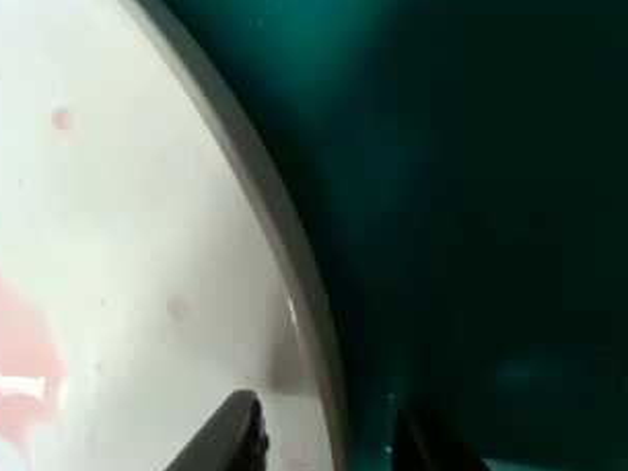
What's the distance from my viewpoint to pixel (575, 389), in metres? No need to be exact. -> 0.09 m.
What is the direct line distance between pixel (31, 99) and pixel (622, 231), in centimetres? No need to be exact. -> 9 cm.
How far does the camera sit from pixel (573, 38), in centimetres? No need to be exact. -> 8 cm.
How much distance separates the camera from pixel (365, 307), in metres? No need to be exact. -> 0.10 m.
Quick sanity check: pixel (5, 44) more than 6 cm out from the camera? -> Yes.
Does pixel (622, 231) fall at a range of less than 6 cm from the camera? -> No.
